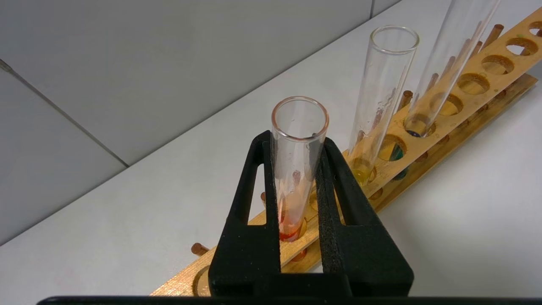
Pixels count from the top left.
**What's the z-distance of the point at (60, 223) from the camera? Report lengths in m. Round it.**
0.31 metres

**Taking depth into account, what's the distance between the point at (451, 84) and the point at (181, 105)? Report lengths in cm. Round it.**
26 centimetres

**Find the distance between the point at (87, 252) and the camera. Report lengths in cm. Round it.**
28 centimetres

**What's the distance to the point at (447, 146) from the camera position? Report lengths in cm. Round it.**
26 centimetres

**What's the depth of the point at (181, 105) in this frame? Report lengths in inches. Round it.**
12 inches

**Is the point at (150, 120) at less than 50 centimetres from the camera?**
yep

